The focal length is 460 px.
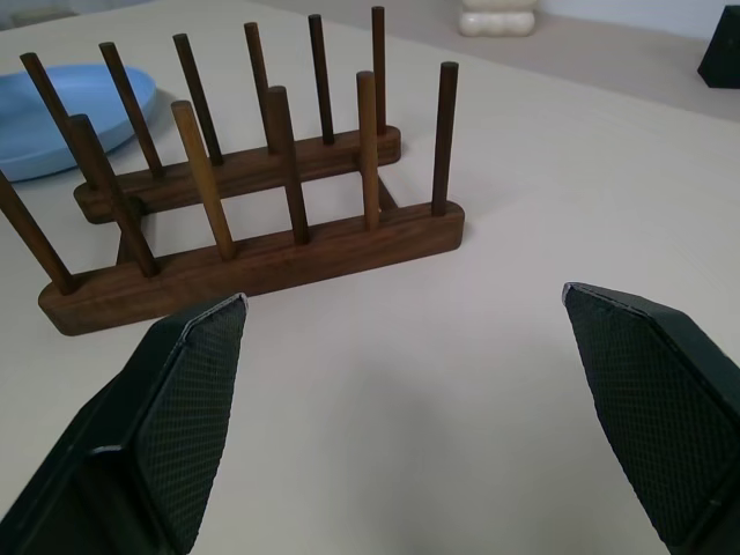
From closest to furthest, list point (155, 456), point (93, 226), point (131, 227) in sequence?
point (155, 456)
point (131, 227)
point (93, 226)

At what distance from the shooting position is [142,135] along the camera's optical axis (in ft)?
0.873

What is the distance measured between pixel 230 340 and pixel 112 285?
0.511ft

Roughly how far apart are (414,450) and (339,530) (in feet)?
0.114

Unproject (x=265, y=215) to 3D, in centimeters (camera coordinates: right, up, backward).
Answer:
(-6.2, 3.9, -28.7)

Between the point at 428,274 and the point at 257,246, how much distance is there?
88mm

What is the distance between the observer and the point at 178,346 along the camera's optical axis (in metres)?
0.070

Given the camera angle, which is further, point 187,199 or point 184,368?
point 187,199

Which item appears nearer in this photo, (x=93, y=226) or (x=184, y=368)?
(x=184, y=368)

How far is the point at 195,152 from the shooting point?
0.184 meters

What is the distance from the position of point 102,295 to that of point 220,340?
15.9 centimetres

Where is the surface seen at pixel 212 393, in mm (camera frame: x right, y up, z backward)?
(-26, -20, -79)

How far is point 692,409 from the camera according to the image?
0.205 ft

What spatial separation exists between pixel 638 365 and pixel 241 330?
0.076 m

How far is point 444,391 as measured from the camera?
0.565 ft

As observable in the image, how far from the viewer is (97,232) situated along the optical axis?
0.281 m

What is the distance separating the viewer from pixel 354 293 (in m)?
0.231

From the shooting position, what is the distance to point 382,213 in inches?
9.76

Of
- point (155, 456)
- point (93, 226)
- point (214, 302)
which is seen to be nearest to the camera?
point (155, 456)

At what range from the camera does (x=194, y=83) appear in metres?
0.264

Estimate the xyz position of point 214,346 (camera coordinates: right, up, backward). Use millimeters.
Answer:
(-27, -12, -81)

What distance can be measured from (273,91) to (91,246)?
0.566 ft
